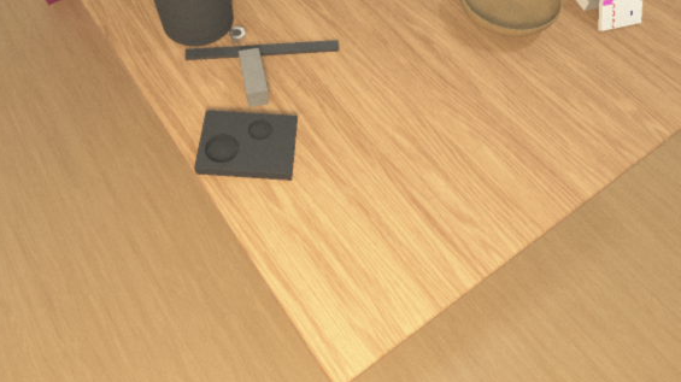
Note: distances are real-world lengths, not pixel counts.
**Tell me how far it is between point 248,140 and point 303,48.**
0.156 metres.

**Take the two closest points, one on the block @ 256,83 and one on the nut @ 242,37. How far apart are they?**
0.035 metres.

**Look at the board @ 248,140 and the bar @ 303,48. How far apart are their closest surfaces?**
0.089 metres.

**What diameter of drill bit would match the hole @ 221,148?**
0.038 metres.

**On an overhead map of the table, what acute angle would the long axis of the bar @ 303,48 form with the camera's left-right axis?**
7°.

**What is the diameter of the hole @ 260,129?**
0.027 metres.

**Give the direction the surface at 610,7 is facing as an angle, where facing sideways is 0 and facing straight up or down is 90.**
39°.

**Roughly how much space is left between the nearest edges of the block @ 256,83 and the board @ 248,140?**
0.018 metres.

